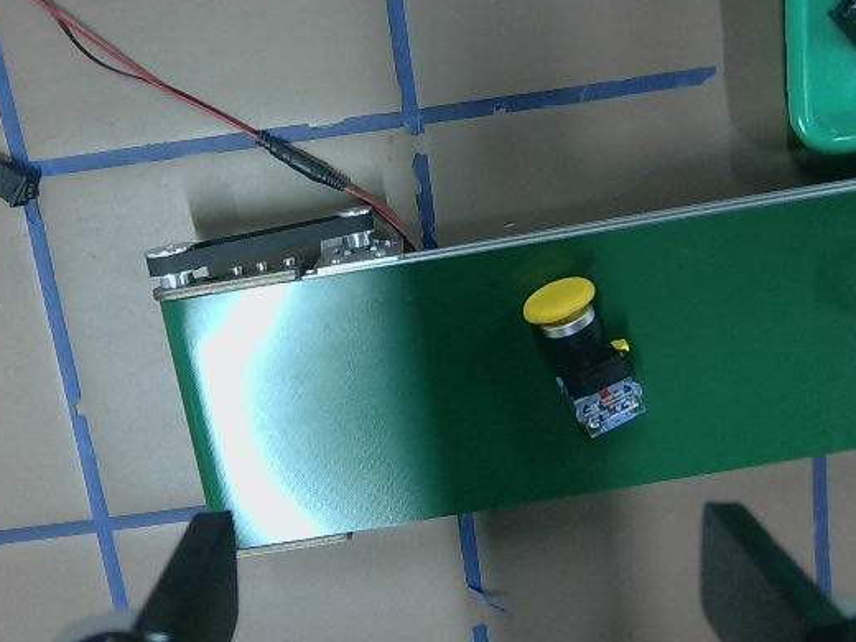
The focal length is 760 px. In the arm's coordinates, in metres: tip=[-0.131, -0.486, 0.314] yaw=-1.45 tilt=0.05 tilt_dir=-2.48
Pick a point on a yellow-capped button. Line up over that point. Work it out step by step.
Yellow-capped button: pixel (560, 300)
Where the gripper would land: (418, 286)
Error right in the image ≈ 0.074 m
Error up in the image ≈ -0.006 m
Image right, in the arm's axes = (cos(yaw), sin(yaw)) = (cos(-1.45), sin(-1.45)) = (0.121, -0.993)
Image up, in the arm's axes = (-sin(yaw), cos(yaw)) = (0.993, 0.121)
Move = error right × image right + error up × image up = 0.074 × (0.121, -0.993) + (-0.006) × (0.993, 0.121) = (0.003, -0.074) m
New position = tip + move = (-0.131, -0.486) + (0.003, -0.074) = (-0.128, -0.560) m
Length of the move = √(0.003² + (-0.074)²) = 0.074 m
Lined up to begin with (within 0.02 m)? 0.074 ≥ 0.02, so no
